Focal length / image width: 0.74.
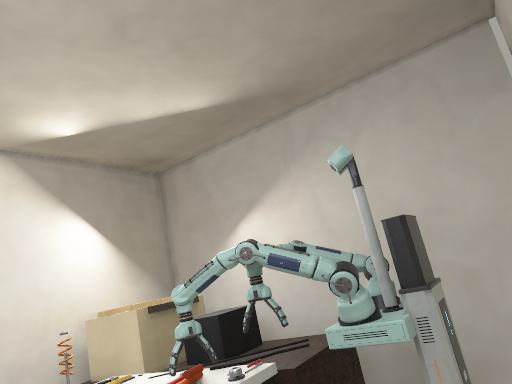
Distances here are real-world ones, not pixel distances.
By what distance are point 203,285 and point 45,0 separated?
1.455 metres

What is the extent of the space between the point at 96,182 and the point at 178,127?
102.7 cm

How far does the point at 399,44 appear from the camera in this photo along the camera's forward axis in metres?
2.735

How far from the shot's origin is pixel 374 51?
2.755m

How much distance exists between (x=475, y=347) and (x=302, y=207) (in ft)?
5.184

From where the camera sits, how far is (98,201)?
140.97 inches

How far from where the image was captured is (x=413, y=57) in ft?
9.453

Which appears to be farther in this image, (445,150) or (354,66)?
(354,66)

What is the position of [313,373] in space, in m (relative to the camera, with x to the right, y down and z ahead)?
(0.311, 0.980, 2.062)

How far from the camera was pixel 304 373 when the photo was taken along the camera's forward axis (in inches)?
78.35

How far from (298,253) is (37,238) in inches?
94.56

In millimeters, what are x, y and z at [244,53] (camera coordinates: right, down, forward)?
(-73, -884, 2438)

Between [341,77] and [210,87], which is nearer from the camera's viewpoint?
[210,87]

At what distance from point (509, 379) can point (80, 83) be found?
327.1 cm

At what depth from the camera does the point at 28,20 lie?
180.8 centimetres

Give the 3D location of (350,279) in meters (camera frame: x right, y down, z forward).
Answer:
(0.363, 0.336, 1.466)

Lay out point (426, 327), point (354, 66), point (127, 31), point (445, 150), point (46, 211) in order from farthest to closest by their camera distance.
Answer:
point (46, 211), point (354, 66), point (445, 150), point (127, 31), point (426, 327)

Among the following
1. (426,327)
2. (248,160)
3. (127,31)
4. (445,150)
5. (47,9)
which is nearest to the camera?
(426,327)

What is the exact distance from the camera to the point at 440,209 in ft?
8.860

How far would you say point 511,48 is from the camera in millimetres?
2486

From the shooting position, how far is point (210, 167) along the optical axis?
390.4 centimetres

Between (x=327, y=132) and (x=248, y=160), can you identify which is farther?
(x=248, y=160)

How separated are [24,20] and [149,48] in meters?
0.619
